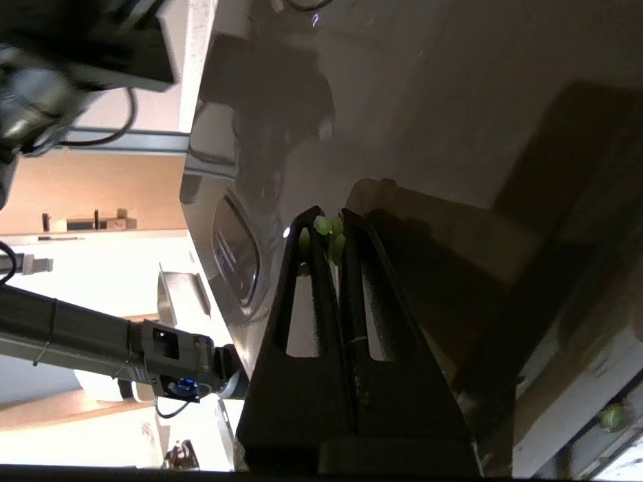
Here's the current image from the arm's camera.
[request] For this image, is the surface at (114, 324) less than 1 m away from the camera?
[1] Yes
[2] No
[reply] 1
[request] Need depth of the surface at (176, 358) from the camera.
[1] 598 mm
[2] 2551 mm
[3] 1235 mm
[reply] 1
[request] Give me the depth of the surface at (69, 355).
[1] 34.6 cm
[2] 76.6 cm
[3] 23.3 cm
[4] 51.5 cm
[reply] 4
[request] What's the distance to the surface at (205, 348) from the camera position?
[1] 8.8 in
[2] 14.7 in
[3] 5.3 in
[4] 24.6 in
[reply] 4
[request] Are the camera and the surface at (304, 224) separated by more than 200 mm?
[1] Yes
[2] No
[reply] 2
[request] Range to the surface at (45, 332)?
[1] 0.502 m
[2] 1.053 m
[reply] 1
